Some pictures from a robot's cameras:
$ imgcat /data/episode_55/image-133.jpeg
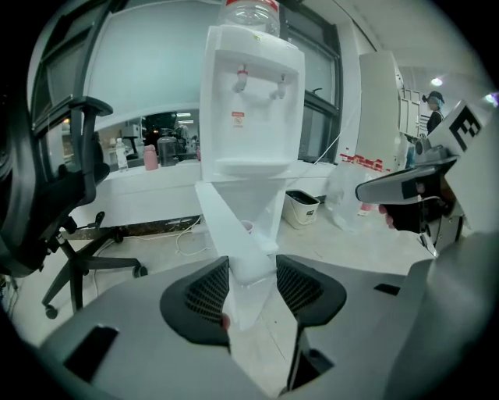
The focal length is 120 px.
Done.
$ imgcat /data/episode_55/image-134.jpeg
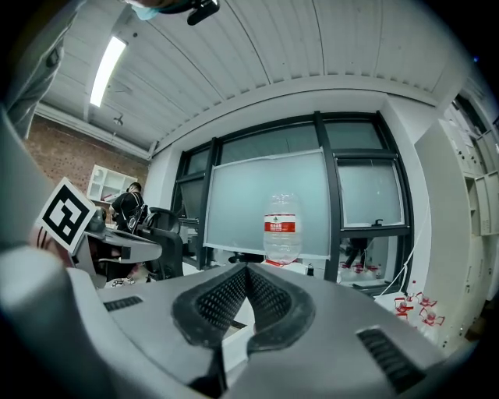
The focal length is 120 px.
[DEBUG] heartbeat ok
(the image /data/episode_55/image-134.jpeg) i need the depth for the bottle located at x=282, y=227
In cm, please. 60.7
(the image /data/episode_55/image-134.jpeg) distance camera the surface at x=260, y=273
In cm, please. 8.3
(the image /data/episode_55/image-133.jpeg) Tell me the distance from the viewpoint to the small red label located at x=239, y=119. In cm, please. 27.8
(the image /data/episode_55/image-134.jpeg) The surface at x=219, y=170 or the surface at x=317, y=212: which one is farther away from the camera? surface at x=219, y=170
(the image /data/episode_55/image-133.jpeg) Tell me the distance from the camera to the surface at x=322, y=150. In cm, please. 136.6
